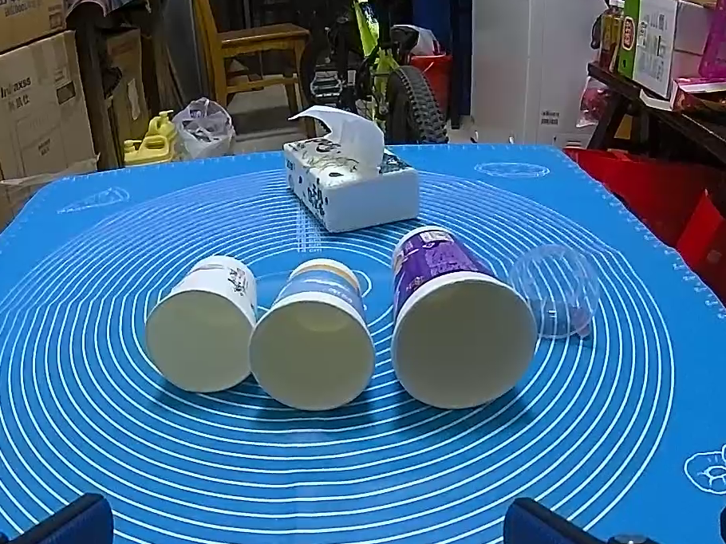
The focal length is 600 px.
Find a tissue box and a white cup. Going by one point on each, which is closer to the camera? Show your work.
Tissue box: at (349, 199), depth ≈ 50.6 cm
White cup: at (313, 347), depth ≈ 32.2 cm
Compare the depths: 32.2 < 50.6
Answer: white cup
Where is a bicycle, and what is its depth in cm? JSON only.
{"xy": [349, 12], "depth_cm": 148.8}
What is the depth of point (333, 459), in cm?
31.4
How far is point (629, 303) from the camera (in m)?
0.412
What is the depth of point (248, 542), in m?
0.274
